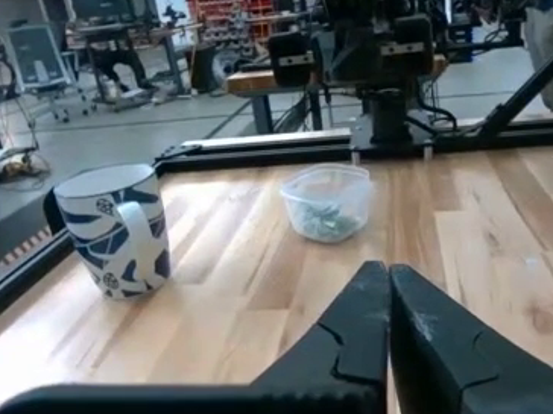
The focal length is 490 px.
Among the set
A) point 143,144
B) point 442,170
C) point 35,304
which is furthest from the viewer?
point 143,144

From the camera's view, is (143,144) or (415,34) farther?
(143,144)

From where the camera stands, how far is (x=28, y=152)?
4.04 meters

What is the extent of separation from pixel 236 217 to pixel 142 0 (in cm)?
484.7

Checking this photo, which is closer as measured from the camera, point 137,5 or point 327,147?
point 327,147

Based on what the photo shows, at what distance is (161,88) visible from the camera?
5.15 m

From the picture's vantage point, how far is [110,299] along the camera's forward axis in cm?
47.8

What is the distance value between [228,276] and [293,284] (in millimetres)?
69

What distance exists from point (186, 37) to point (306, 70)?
4.74 m

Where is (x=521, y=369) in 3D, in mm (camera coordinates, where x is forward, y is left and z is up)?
(58, -31, -21)

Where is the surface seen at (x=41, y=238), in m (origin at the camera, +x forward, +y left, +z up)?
(2.871, 1.258, -0.173)

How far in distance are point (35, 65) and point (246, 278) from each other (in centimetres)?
503.7

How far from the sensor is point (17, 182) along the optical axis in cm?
397.8

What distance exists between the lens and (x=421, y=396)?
0.241 ft

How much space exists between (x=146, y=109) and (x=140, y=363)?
16.749ft

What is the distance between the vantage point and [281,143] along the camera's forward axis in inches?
32.11

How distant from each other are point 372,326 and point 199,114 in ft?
15.11

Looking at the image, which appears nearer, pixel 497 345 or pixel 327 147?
pixel 497 345

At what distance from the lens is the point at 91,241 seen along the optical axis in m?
0.44

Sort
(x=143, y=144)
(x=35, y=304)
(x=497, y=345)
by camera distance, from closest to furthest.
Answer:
(x=497, y=345)
(x=35, y=304)
(x=143, y=144)

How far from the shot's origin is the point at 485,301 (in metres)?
0.37

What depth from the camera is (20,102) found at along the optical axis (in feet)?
16.54

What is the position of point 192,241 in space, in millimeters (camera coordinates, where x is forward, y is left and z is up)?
(567, 91, -39)
